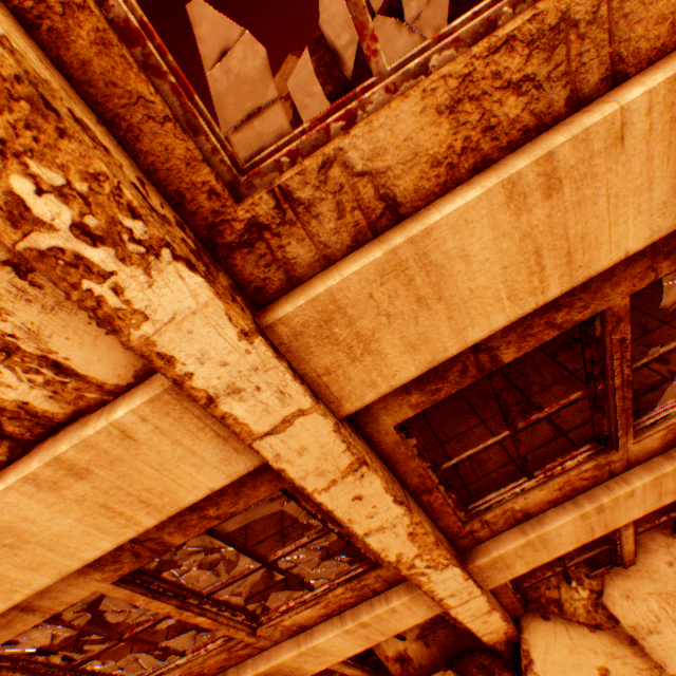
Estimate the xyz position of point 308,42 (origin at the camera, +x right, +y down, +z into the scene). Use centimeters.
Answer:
(-107, -1086, 1243)

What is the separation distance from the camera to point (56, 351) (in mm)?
1373

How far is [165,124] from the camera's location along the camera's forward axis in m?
1.06

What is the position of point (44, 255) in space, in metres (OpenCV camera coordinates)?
(-0.87, -0.25, 1.01)

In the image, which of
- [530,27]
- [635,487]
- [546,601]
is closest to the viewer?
[530,27]

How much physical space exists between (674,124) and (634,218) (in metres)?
0.34

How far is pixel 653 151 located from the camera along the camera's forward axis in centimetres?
131

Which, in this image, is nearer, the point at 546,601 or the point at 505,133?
the point at 505,133

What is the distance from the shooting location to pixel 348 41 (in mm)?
2914

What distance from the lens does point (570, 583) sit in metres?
4.38

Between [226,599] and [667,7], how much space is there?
432 cm

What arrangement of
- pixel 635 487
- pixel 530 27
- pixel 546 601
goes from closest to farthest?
pixel 530 27, pixel 635 487, pixel 546 601

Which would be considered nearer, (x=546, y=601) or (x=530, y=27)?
(x=530, y=27)

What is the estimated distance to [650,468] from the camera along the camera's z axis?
2.84 metres

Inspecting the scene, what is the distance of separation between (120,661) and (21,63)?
19.2 feet

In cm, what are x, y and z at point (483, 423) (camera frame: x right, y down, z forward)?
(169, 99, 393)

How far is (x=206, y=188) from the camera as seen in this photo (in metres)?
1.18

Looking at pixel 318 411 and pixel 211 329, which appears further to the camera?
pixel 318 411

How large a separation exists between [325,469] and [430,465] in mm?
958

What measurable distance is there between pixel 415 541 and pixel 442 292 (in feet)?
6.15

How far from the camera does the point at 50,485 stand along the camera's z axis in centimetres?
155

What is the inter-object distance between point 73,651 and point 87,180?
6470mm

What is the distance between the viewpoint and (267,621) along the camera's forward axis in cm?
310
